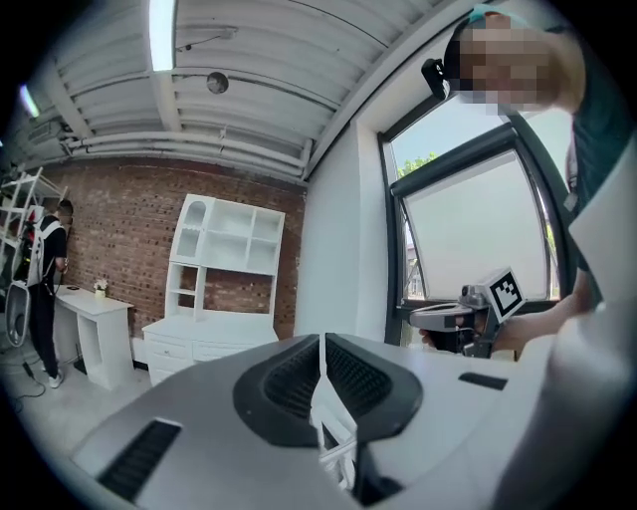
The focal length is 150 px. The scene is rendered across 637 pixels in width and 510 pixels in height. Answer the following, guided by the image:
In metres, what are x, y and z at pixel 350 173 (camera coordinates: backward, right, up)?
(-1.005, 0.228, 0.609)

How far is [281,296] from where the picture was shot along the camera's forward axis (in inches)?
65.98

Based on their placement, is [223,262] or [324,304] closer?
[324,304]

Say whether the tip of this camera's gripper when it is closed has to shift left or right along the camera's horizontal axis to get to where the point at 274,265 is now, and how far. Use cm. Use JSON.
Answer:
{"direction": "left", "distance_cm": 45.0}

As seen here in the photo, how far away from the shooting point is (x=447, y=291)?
68.4 cm

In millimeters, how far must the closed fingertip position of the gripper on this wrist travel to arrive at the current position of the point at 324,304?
1017

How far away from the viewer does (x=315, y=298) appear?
1.258m

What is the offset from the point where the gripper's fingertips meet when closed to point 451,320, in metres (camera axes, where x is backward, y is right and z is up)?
(-0.056, 0.183, -0.039)

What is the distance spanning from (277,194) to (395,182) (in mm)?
1424

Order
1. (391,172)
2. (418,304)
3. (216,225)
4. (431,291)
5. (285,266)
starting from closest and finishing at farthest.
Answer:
(418,304)
(431,291)
(391,172)
(216,225)
(285,266)

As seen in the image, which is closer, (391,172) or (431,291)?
(431,291)

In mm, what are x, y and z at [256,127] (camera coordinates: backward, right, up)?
(-1375, -754, 1534)

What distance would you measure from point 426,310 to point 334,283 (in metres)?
0.773

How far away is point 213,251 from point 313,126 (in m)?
1.751

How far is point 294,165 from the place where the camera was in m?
1.621

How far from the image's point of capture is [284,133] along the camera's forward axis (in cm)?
150.0

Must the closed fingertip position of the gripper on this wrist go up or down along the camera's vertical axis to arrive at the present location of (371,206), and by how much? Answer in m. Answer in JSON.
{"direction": "up", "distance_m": 0.373}

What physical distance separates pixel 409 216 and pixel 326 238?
0.644m

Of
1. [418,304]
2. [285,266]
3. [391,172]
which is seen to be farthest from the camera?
[285,266]

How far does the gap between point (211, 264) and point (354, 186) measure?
1.334 meters

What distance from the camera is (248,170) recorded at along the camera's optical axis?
5.476 feet

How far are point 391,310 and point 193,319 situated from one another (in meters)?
1.597

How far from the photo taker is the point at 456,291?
2.076 ft

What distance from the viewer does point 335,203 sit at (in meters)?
1.158

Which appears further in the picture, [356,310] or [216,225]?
[216,225]

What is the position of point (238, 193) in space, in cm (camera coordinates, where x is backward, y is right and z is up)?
(-159.7, -98.0, 76.0)

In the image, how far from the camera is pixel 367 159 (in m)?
0.972
